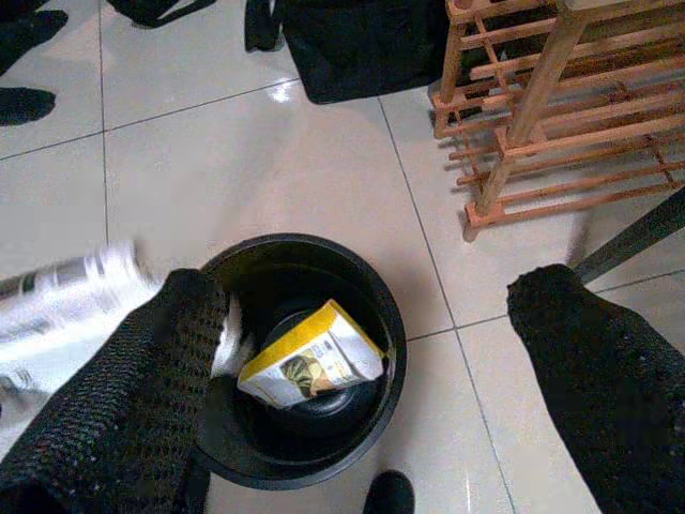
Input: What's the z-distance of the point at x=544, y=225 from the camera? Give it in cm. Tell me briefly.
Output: Depth: 65.6 centimetres.
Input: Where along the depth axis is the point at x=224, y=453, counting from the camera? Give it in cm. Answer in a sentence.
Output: The depth is 40.1 centimetres.
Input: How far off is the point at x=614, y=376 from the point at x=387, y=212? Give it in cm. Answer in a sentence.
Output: That's roughly 63.1 centimetres.
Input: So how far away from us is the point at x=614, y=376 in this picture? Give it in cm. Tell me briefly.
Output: Looks like 6.9 centimetres.
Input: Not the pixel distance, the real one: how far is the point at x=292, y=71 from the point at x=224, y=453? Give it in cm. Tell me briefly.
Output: About 65.4 centimetres.
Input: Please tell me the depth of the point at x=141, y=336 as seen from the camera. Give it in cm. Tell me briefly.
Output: About 6.8 centimetres from the camera.
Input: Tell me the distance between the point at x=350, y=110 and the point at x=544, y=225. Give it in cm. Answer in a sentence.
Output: My estimate is 37.1 centimetres.
